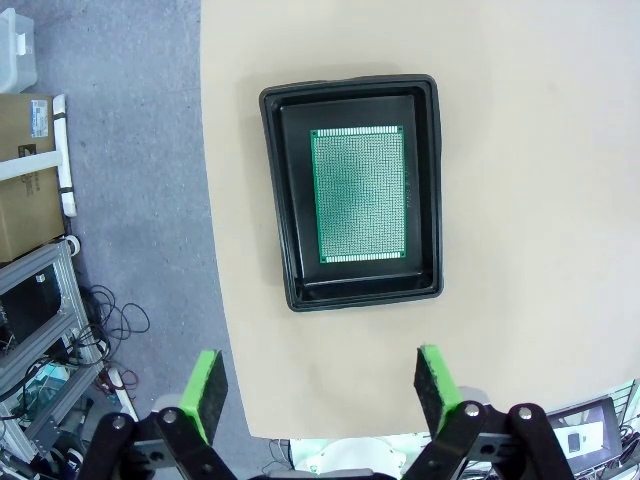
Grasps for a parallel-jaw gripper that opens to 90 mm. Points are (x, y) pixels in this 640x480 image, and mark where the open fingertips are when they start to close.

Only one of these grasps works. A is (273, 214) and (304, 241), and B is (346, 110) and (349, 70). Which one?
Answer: B

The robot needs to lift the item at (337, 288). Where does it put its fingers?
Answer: [[408, 189], [444, 186]]

